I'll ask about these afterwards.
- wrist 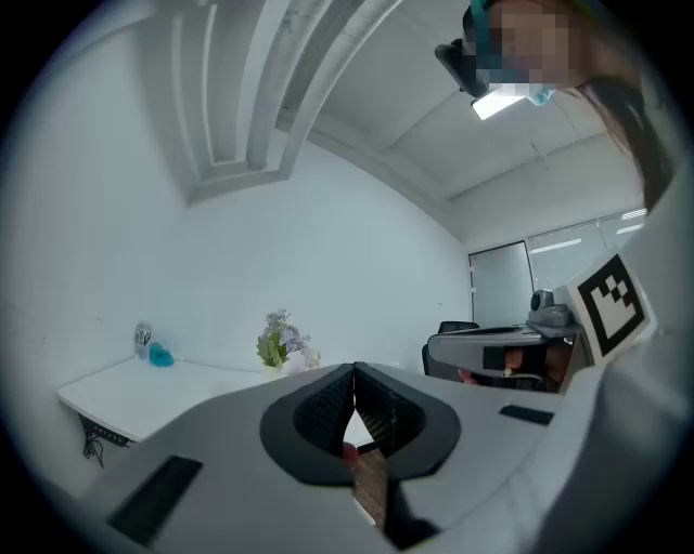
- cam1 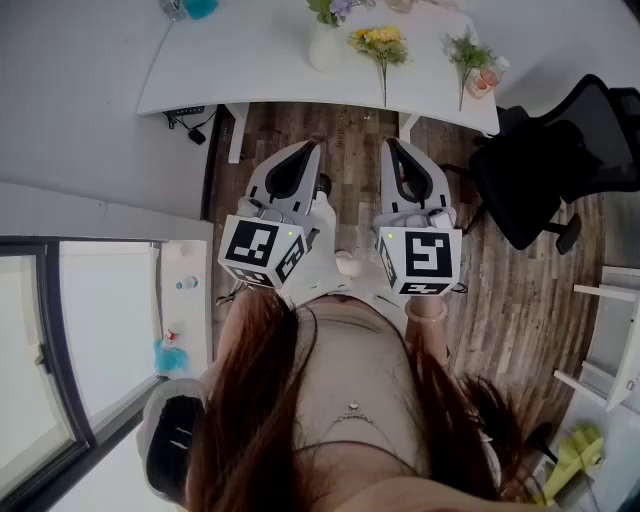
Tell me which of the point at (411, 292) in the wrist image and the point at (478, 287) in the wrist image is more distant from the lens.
I'd go with the point at (478, 287) in the wrist image.
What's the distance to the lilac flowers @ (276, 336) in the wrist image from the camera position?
Depth: 41 cm.
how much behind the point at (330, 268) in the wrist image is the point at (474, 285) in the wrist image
Around 105 cm deeper.
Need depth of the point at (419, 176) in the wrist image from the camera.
Approximately 216 cm.
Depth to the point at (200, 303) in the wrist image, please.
Looks like 66 cm.
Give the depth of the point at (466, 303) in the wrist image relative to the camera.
That's 204 cm.
